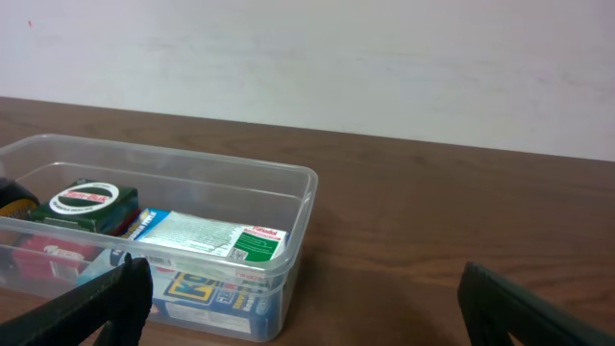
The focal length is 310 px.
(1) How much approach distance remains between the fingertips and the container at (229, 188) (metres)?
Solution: 0.211 metres
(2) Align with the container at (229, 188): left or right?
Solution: left
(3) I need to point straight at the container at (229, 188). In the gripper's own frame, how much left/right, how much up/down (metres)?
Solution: 0.079 metres left, 0.078 metres down
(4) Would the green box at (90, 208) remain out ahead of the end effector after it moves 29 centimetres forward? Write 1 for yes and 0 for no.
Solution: 0
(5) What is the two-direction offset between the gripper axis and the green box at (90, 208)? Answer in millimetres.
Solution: 202 millimetres left, 81 millimetres down
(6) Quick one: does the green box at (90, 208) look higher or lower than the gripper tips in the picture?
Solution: higher
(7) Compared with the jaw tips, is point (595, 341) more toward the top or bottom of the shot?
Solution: bottom
